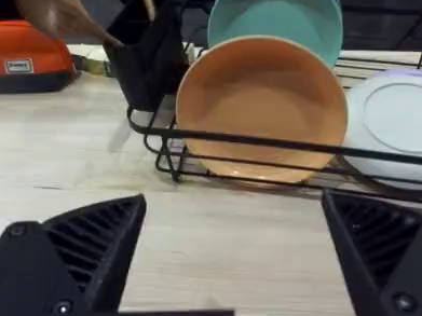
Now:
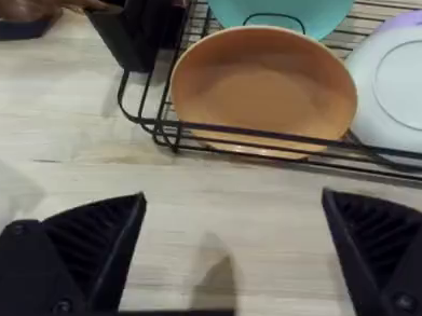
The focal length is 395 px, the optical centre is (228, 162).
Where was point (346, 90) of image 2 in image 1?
[338, 104]
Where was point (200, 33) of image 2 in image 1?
hidden
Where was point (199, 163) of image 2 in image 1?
[199, 190]
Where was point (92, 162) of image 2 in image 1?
[94, 189]
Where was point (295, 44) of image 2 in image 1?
[288, 57]
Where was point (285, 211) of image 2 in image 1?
[285, 233]
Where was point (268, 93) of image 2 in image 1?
[265, 113]
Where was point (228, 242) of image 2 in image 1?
[227, 261]
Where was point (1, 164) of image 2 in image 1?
[4, 190]
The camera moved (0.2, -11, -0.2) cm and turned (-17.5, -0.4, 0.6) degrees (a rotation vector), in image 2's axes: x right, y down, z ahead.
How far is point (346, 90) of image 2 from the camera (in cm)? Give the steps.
Match in image 1: (338, 104)
Lens distortion: small
Corrected for the turn = (338, 104) rotated by (17.5, 0.4, -0.6) degrees = (351, -31)
Parallax in y = -31 - 90 = -121 px
Pixels from centre = -31 - 162 = -193 px
Depth = (focal length * move down - pixels from centre * move ahead) / parallax = (395 * (-11) - (-193) * (-0.2)) / (-121) = (-4345 - 38.6) / (-121) = -4383.6 / (-121) = 36.2 cm
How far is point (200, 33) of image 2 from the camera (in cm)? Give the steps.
Match in image 1: hidden, so can't triangulate
Depth: about 54.1 cm
